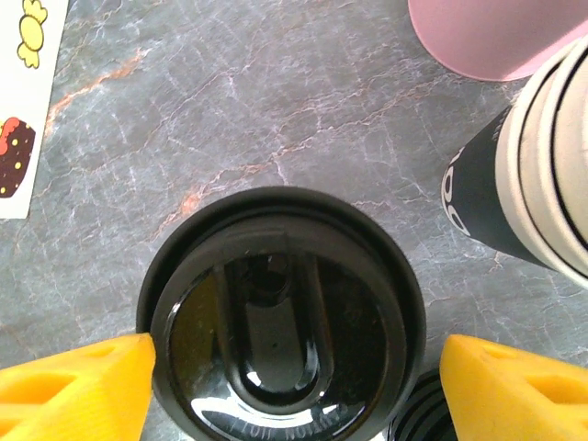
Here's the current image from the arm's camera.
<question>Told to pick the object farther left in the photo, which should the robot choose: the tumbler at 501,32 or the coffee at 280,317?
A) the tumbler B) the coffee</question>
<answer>B</answer>
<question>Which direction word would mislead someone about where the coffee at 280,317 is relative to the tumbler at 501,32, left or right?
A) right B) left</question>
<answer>A</answer>
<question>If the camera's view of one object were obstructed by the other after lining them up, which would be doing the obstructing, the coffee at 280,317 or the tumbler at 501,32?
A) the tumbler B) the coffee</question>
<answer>B</answer>
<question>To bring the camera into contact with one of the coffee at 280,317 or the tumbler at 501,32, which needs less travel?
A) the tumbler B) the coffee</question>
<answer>B</answer>
